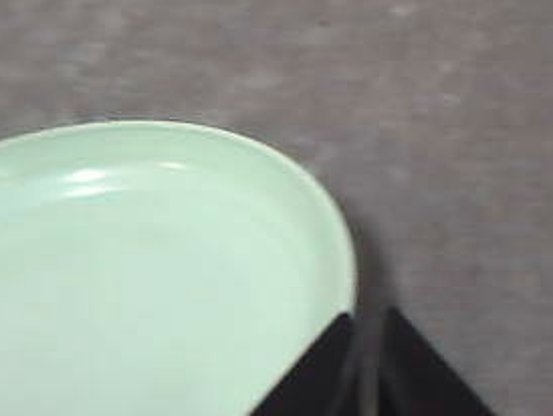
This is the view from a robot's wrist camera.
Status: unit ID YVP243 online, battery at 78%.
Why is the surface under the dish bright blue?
It isn't blue; it's grayish-brown.
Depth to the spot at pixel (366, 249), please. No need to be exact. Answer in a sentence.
Along the camera's viewing axis, the spot at pixel (366, 249) is 12 inches out.
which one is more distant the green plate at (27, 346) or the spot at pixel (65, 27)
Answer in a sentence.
Of the two, the green plate at (27, 346) and the spot at pixel (65, 27), the farther is the spot at pixel (65, 27).
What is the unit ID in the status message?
YVP243
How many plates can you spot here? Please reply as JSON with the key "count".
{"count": 1}
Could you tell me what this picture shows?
A pale green plate, partly out of frame, sits on a mottled grayish-brown surface, with the dark tips of a gripper at the bottom edge.
